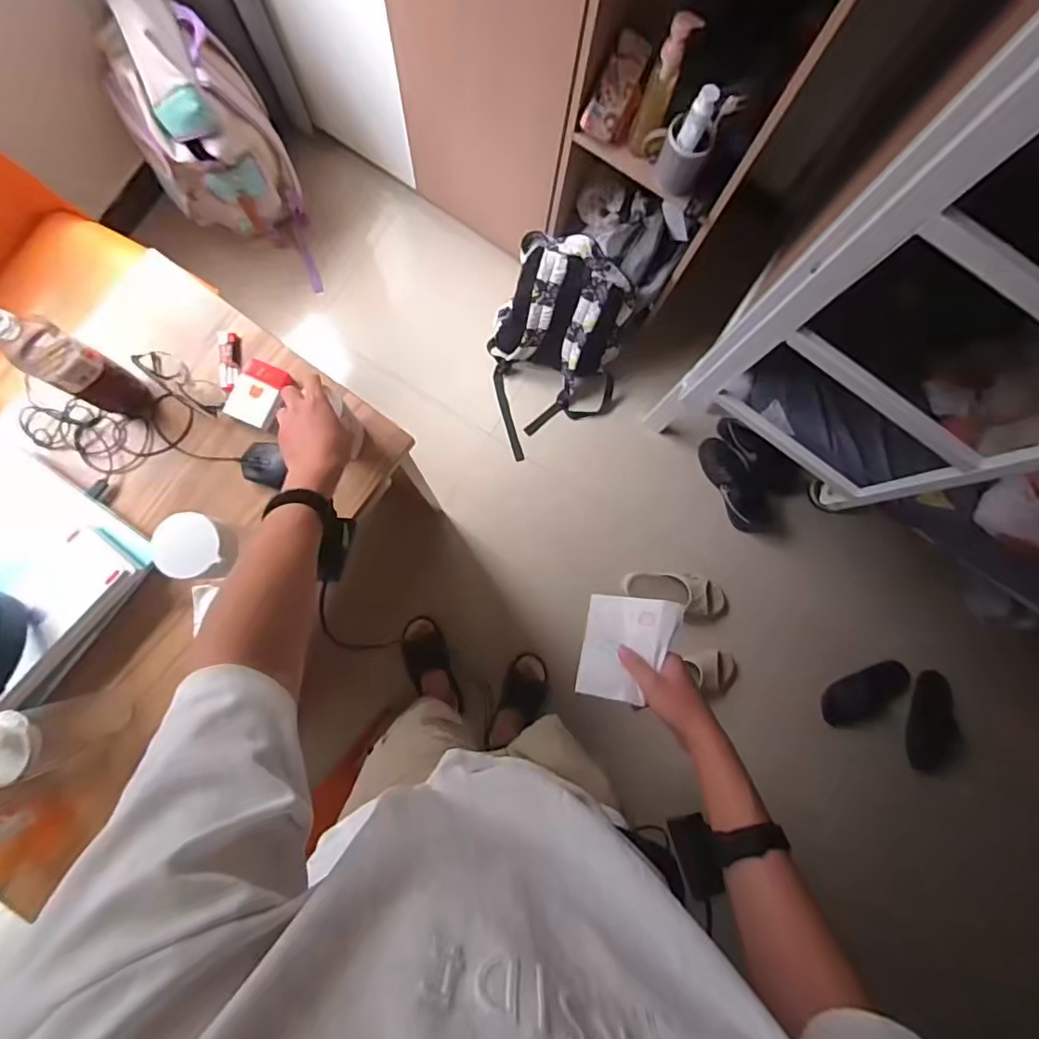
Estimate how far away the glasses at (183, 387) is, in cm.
76.4
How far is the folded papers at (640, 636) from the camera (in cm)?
63.5
